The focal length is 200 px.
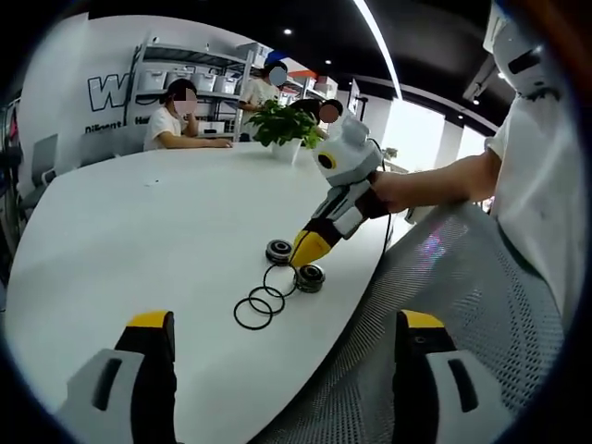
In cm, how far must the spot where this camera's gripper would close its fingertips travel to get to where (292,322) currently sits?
10.0

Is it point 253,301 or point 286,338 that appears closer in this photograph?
point 286,338

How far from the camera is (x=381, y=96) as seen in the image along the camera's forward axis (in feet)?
14.275

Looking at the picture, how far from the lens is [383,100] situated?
4412 mm

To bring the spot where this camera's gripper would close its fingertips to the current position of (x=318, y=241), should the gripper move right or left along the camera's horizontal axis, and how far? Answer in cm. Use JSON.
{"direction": "right", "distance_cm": 2.6}

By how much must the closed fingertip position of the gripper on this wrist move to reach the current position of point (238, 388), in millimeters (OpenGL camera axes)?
(-51, -85, -7)

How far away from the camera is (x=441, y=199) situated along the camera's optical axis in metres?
0.248

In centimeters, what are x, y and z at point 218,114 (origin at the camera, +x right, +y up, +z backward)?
(-113.3, 172.0, -252.8)

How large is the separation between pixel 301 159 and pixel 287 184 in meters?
0.542

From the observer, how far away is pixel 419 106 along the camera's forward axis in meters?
3.904

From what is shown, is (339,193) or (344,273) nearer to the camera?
(339,193)

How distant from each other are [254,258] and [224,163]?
58.5 centimetres

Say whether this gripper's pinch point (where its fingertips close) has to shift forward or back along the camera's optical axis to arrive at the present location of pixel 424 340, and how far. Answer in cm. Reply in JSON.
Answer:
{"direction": "back", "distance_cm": 5.1}

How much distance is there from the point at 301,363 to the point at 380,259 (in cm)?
26.8

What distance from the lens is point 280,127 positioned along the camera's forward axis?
84.8cm

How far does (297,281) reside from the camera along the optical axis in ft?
0.818

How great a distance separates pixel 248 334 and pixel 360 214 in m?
0.178

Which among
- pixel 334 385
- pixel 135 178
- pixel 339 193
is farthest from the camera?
pixel 135 178

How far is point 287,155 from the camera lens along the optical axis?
938 mm

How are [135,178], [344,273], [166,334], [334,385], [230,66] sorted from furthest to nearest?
[230,66]
[135,178]
[344,273]
[334,385]
[166,334]

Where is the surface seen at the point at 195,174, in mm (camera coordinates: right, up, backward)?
(-313, 166, -568)

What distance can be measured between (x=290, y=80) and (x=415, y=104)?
376.9cm

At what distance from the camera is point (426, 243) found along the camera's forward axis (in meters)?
0.257

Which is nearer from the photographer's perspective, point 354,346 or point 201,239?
point 354,346

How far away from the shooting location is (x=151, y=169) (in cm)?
55.4

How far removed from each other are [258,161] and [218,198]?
47.0 centimetres

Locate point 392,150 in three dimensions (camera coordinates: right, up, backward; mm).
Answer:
(2382, 1774, -3949)
